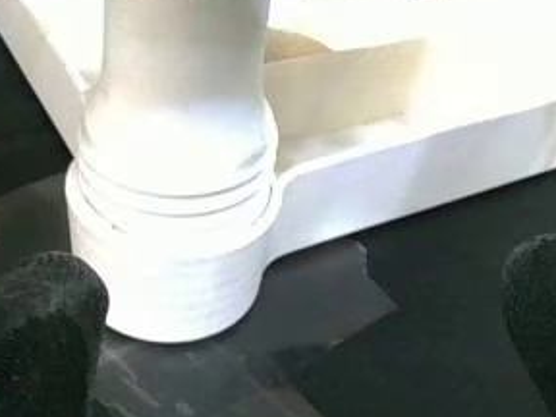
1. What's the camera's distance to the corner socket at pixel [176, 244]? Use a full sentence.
Along the camera's viewing axis, the corner socket at pixel [176, 244] is 19.3 cm out.
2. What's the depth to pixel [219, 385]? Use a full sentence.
The estimated depth of pixel [219, 385] from the camera is 20.3 cm.
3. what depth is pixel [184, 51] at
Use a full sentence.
Pixel [184, 51] appears at a camera distance of 16.9 cm.
